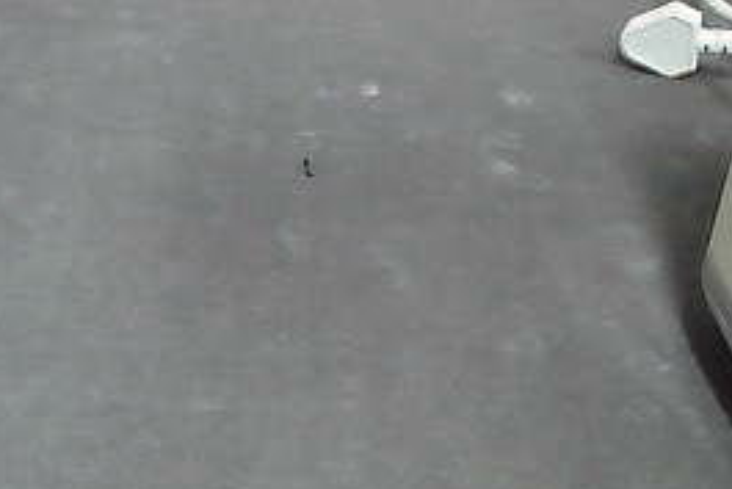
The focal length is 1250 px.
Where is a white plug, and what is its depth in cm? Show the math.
Location: (667, 40)
Edges: (677, 0), (698, 66)
Span in pixels = √((698 − 677)² + (66 − 0)²) = 69 px
Physical span ≈ 3.3 cm
Depth = focal length × physical span / span in pixels = 1250 × 3.3 / 69 = 59.8 cm
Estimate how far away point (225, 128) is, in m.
0.503
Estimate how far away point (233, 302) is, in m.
0.397
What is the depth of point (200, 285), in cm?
40.3
